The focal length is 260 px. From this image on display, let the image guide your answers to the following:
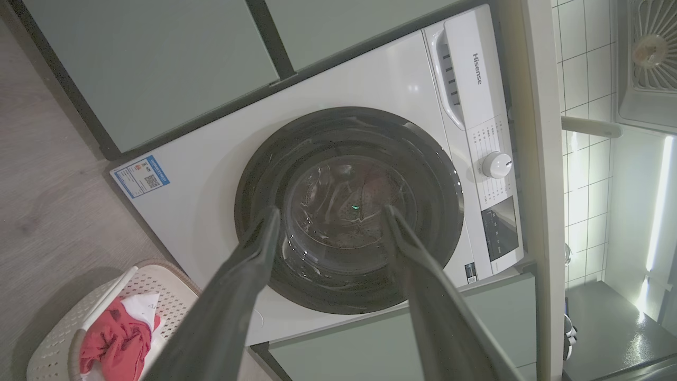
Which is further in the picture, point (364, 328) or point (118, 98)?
point (364, 328)

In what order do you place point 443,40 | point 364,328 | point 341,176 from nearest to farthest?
point 443,40
point 341,176
point 364,328

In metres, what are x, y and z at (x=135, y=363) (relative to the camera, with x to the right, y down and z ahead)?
(-0.328, 0.292, 0.400)

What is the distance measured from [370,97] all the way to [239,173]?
308 mm

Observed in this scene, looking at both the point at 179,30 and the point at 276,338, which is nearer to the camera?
the point at 179,30

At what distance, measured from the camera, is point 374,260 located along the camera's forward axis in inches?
24.68

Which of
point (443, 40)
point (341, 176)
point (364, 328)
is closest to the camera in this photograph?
point (443, 40)

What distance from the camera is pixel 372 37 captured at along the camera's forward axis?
0.439 m

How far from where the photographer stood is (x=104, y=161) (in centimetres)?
57.0

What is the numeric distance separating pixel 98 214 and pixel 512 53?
0.881 meters

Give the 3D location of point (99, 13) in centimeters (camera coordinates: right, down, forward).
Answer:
(-43.0, -30.6, 44.1)

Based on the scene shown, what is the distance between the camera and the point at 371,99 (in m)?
0.479

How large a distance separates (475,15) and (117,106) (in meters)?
0.690

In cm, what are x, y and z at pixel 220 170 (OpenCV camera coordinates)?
(-24.7, -2.6, 54.8)

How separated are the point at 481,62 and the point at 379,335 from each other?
71.9 centimetres

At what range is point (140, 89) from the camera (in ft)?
1.614

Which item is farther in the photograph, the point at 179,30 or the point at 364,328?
the point at 364,328

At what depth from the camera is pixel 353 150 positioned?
0.539m

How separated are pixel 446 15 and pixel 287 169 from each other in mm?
396

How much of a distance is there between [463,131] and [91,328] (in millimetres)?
682

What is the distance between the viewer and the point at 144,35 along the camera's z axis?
1.490ft

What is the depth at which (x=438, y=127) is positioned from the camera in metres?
0.493

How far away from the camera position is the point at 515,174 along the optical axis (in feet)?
1.784
